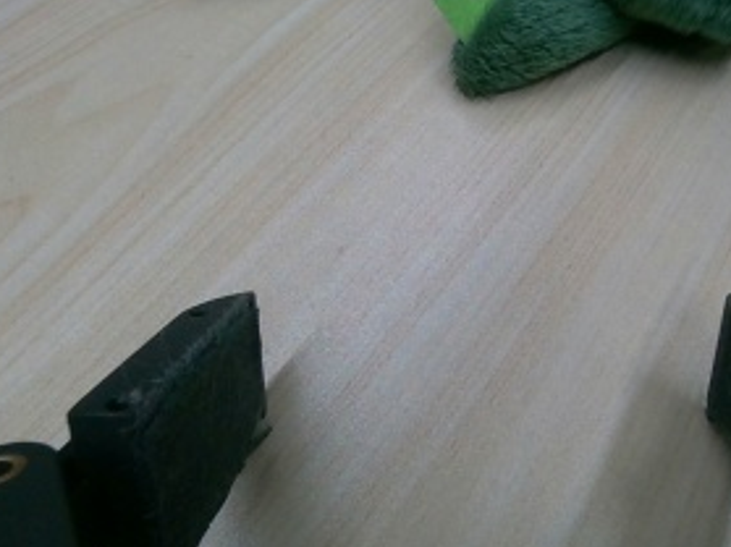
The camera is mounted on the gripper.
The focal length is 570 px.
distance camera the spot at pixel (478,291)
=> 11.3 centimeters
